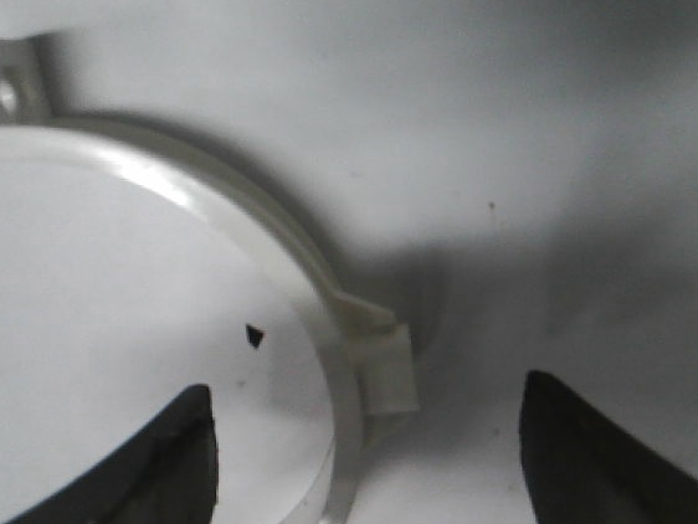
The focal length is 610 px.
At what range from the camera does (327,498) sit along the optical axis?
14.3cm

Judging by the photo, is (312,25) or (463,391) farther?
(463,391)

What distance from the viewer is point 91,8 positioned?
12.8 cm

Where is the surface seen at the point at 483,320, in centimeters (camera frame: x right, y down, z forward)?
(3.2, 1.4, 14.3)

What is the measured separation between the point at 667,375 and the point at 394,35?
101 mm

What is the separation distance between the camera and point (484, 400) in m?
0.149

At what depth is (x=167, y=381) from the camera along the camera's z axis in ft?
0.490

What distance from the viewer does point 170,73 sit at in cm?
13.1

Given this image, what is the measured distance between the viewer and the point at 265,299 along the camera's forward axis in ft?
0.470

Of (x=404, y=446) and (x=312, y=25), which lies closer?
(x=312, y=25)

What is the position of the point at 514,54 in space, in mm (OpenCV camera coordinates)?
(35, -43, 127)

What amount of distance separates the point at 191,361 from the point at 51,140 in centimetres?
5.8

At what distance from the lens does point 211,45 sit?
12.9 cm

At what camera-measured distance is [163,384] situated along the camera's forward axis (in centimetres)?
14.9

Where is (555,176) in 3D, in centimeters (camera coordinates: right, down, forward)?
(4.5, -1.9, 13.3)

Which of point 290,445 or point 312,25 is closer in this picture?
point 312,25

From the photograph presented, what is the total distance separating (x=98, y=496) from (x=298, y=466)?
8.1cm

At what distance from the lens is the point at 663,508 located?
0.069m

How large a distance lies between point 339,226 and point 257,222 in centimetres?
2.1

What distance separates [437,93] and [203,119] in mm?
51

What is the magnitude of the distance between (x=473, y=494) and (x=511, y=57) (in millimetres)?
105
